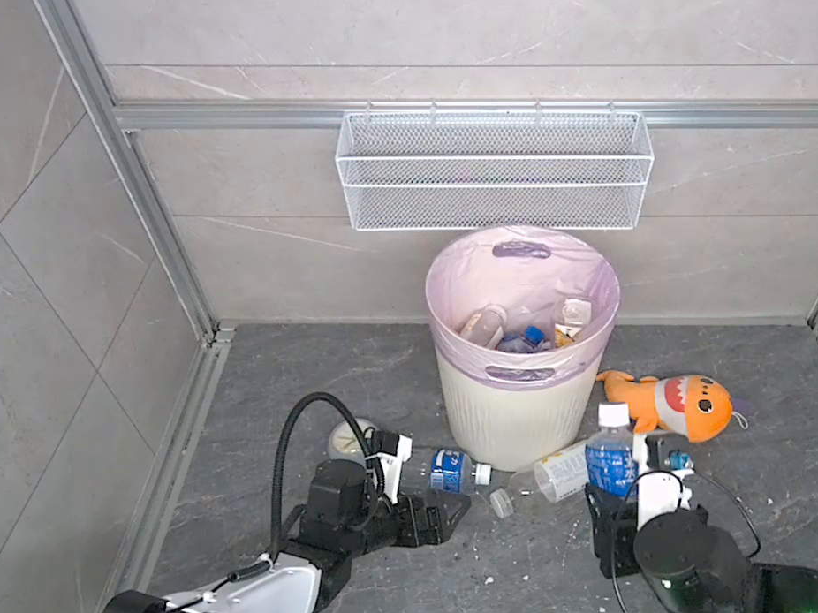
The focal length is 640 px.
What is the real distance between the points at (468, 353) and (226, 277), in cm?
59.7
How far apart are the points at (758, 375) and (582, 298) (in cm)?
42.8
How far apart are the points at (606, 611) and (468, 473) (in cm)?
27.7
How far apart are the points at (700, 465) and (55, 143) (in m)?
1.03
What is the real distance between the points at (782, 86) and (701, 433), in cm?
51.5
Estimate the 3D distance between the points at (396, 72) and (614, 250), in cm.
46.1
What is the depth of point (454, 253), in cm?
92.4
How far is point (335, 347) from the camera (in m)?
1.20
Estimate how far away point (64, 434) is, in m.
0.86
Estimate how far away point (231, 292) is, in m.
1.21
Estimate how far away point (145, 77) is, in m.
0.90
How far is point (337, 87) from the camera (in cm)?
90.8
